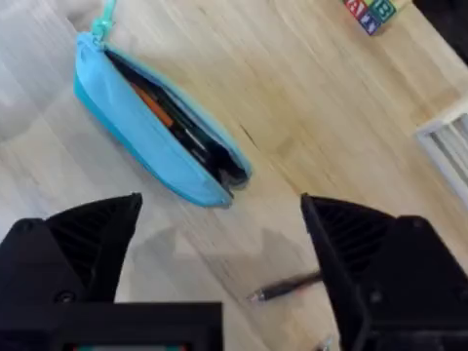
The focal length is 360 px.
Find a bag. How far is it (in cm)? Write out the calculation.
Pixel: (153, 123)
Opposite edges: (82, 33), (229, 205)
Size in pixels = sqrt((229 - 82)^2 + (205 - 33)^2) = 226 px
Real size: about 22.3 cm
Depth = focal length * real size / size in pixels = 360 * 22.3 / 226 = 35.5 cm
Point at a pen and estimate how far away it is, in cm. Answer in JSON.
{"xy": [298, 282], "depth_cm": 40.6}
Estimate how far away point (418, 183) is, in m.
0.455
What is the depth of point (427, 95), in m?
0.481
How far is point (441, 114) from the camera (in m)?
0.453
